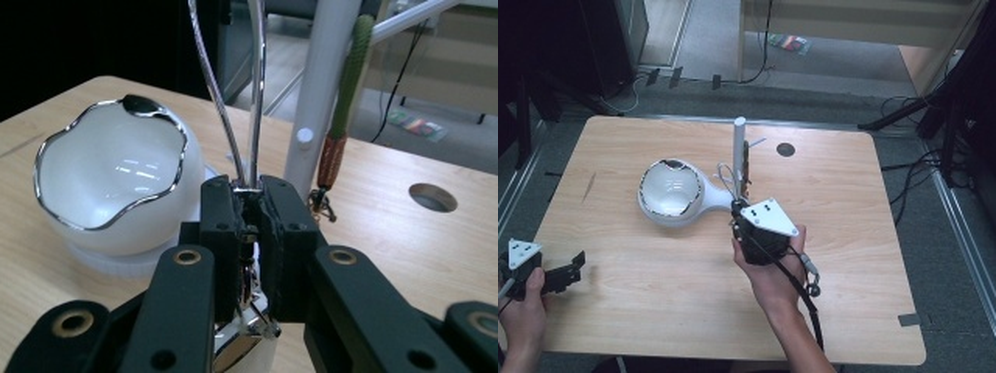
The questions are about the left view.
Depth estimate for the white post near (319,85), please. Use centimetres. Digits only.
18
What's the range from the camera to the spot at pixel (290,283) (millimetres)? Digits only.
82
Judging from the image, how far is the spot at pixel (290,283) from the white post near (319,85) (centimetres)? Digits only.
13
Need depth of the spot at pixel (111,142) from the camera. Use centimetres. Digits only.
30
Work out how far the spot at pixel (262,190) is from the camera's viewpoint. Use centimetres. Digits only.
11
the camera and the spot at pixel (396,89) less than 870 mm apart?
No
